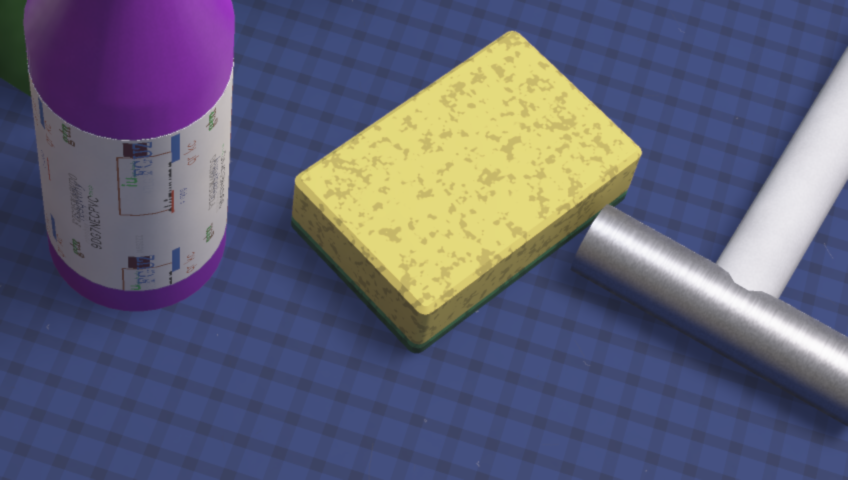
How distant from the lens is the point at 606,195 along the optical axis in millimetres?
695

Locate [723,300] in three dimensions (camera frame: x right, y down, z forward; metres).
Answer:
(0.102, 0.021, 0.669)

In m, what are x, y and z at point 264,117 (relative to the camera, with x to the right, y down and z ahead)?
(-0.058, -0.045, 0.718)

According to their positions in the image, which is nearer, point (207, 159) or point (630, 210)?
point (207, 159)

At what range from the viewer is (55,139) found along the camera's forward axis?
1.951ft

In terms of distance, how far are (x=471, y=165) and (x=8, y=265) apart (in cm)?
16.3

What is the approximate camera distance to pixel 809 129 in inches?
28.08

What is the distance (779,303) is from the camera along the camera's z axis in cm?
67.3

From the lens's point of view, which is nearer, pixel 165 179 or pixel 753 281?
pixel 165 179

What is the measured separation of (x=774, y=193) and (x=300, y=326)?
0.573 ft

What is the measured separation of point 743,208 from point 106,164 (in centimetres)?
24.9

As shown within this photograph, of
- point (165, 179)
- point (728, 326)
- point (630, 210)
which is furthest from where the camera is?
point (630, 210)

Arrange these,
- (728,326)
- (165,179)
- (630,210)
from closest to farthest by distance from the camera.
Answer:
1. (165,179)
2. (728,326)
3. (630,210)

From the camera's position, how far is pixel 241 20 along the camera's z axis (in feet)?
2.42

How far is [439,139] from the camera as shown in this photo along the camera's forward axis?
0.68m

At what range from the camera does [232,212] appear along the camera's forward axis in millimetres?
696

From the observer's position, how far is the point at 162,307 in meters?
0.67

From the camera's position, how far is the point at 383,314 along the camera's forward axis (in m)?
0.68

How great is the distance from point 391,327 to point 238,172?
0.273ft

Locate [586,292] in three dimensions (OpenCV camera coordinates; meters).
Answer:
(0.058, 0.019, 0.695)

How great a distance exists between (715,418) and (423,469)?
0.10 metres

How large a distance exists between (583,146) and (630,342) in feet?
0.23

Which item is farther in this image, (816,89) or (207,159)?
(816,89)
